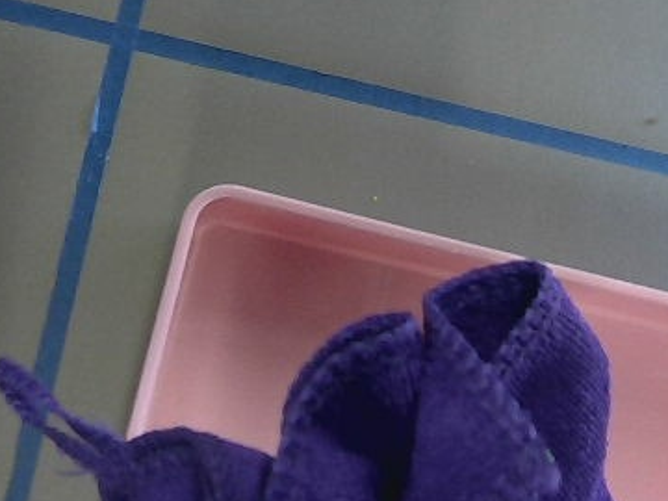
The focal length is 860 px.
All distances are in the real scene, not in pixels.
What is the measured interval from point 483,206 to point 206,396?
15.7cm

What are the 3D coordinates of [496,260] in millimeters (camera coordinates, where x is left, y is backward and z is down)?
(-59, -316, 4)

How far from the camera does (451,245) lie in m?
0.305

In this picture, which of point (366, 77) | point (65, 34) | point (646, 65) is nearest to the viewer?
point (65, 34)

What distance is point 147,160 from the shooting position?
0.383 m

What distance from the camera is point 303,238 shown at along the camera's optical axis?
0.394 meters

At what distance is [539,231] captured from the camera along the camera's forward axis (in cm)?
42.2

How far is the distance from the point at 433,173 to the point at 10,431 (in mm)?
221

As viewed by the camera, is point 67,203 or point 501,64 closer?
point 67,203

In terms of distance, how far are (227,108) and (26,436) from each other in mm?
167

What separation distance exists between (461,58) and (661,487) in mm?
234

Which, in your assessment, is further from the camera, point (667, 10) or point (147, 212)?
point (667, 10)

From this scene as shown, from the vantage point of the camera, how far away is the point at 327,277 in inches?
15.67

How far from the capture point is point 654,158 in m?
0.433

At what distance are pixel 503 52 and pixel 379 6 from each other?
0.217 ft

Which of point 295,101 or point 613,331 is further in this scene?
point 613,331

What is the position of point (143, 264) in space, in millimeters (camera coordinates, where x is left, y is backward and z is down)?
(85, -384, 6)

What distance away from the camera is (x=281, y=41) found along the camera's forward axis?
0.393 m

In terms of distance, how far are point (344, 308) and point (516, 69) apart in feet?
0.476

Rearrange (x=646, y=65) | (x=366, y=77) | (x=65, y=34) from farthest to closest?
(x=646, y=65) > (x=366, y=77) > (x=65, y=34)

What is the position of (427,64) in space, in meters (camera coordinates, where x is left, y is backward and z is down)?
(-0.045, -0.408, -0.090)

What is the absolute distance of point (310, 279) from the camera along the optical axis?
0.397 meters

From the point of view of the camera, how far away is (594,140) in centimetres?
42.6
